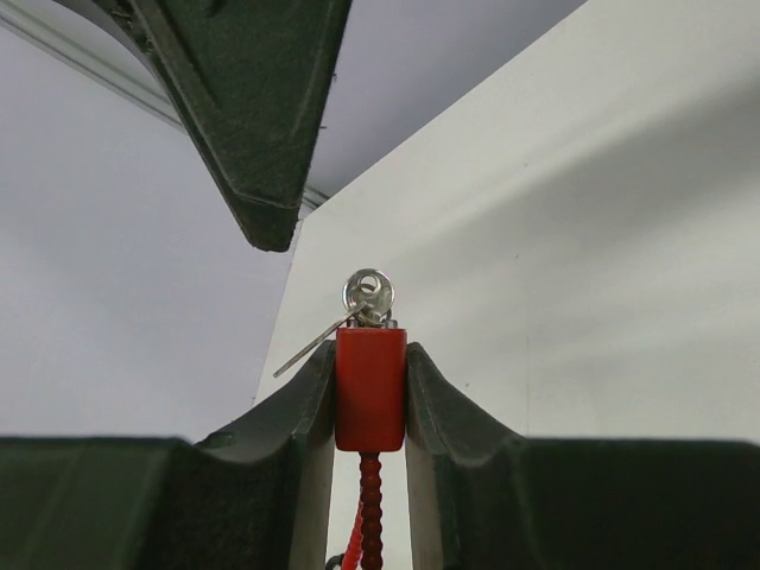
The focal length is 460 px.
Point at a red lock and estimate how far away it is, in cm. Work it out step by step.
Pixel: (371, 355)
Opposite edges: (370, 451), (371, 328)
Size in the image = √((371 - 370)² + (451 - 328)²) = 123 px
True size ≈ 3.1 cm
Distance = focal length × true size / size in the image = 460 × 3.1 / 123 = 11.6 cm
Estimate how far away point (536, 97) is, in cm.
43.9
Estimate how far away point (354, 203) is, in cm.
67.3
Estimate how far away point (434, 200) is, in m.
0.508
